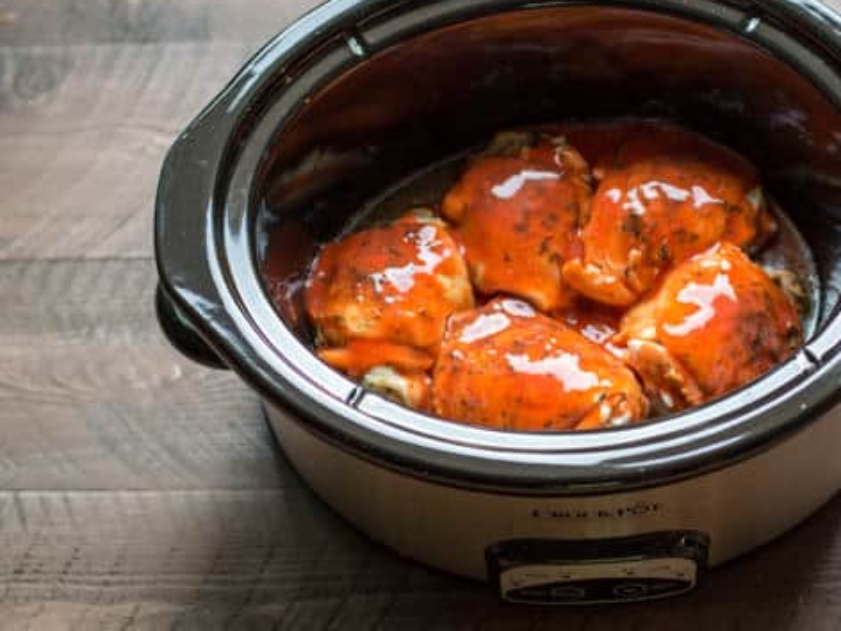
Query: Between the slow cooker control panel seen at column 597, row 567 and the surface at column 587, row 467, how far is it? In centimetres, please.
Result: The distance is about 10.1 centimetres.
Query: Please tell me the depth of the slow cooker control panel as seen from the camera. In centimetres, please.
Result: It's roughly 97.4 centimetres from the lens.
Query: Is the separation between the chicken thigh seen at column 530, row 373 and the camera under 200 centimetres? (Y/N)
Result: Y
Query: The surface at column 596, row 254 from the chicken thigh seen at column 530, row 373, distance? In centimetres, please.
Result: I get 10.3 centimetres.
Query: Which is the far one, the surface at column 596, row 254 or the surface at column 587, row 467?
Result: The surface at column 596, row 254, it's more distant.
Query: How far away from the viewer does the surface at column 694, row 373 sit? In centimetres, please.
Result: Its depth is about 100.8 centimetres.
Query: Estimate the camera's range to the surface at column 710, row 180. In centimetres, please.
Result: Its depth is about 109.9 centimetres.
